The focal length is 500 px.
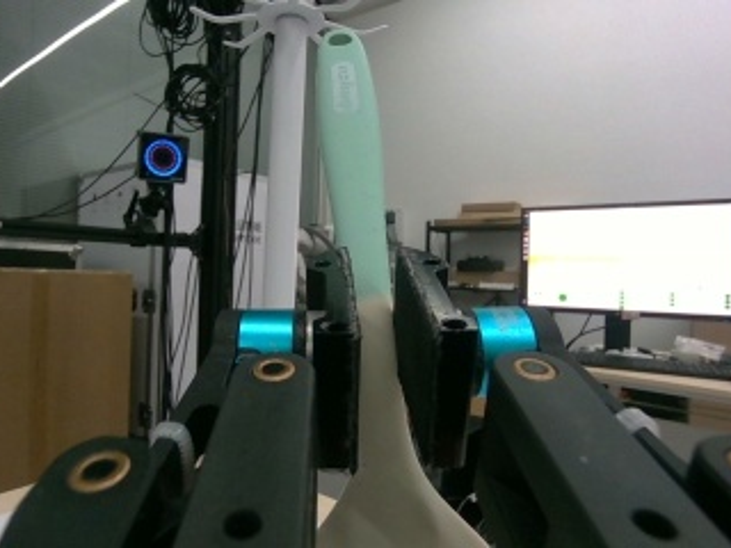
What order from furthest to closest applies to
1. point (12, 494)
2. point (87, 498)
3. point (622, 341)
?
1. point (622, 341)
2. point (12, 494)
3. point (87, 498)

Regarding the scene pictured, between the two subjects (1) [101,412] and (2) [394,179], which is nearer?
(1) [101,412]

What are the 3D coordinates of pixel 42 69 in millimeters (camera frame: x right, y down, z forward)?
(-1751, -1111, 2531)

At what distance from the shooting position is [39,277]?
5.533 feet

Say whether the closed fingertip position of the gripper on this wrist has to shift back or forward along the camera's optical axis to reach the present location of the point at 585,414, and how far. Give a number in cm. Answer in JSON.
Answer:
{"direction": "back", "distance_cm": 5.1}

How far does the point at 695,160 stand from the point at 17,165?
3.564 meters

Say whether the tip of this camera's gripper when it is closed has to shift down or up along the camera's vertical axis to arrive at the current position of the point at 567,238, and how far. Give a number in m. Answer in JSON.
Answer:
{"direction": "up", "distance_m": 0.127}

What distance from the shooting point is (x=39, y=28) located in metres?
2.528

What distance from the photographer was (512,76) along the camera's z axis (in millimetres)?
3304

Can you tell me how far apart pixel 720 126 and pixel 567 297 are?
1.726 metres

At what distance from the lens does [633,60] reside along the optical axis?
2955 millimetres

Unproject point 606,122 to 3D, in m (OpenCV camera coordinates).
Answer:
(1.387, -0.881, 2.994)

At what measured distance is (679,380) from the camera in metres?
1.352

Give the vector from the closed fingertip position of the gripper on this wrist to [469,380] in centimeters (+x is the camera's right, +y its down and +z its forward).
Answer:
(1.7, 1.0, -3.4)

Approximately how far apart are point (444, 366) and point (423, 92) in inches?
150.09

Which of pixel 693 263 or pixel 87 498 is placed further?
pixel 693 263

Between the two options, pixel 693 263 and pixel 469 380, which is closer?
pixel 469 380

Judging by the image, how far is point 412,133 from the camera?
364.9 cm

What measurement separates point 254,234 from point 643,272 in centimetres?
165.7

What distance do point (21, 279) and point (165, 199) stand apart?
750 mm

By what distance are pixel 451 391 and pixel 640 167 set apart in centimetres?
323.8

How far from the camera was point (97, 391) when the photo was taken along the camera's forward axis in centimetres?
182.0

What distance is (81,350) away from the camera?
1.782m

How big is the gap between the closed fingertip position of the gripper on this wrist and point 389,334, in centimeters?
1.0

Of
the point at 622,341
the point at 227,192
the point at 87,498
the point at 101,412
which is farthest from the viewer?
the point at 101,412

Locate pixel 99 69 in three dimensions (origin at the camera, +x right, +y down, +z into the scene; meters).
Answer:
(-1.550, -1.194, 2.753)

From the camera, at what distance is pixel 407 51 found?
3735mm
